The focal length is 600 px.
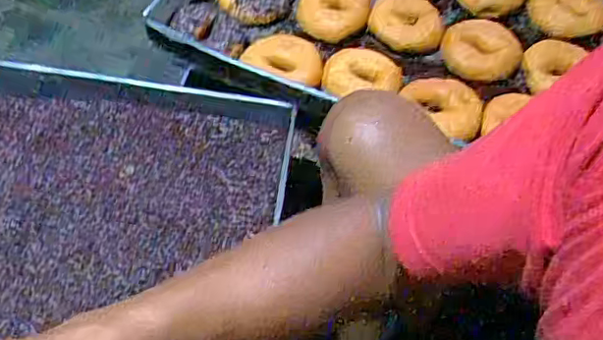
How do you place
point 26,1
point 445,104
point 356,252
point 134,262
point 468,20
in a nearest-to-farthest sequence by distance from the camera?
1. point 356,252
2. point 134,262
3. point 445,104
4. point 468,20
5. point 26,1

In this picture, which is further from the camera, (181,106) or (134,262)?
(181,106)

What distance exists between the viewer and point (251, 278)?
40.5 cm

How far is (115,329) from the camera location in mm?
346

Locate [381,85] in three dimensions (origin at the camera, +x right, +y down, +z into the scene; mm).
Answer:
(101, -107, 756)

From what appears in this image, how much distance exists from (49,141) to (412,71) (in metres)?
0.46

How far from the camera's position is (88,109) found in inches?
26.20

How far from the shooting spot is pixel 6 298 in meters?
0.54

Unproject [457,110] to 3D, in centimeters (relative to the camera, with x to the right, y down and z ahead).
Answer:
(18.3, -7.0, 70.9)

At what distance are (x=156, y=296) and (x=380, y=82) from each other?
46.7 centimetres

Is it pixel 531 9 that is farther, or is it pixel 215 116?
pixel 531 9

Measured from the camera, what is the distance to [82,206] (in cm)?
60.0

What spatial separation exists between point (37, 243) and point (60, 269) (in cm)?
3.9

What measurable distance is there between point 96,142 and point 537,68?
1.834 ft

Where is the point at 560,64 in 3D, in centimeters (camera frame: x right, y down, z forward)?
(33.7, -13.8, 78.8)

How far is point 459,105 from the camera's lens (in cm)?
71.7

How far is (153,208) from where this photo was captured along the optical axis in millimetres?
590

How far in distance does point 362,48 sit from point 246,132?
0.744 ft

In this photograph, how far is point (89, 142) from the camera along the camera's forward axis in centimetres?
64.3

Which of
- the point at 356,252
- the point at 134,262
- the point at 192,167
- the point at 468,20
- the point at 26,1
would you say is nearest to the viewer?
the point at 356,252

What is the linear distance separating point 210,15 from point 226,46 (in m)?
0.05

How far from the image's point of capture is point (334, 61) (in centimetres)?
76.7

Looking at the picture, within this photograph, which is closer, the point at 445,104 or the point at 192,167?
the point at 192,167
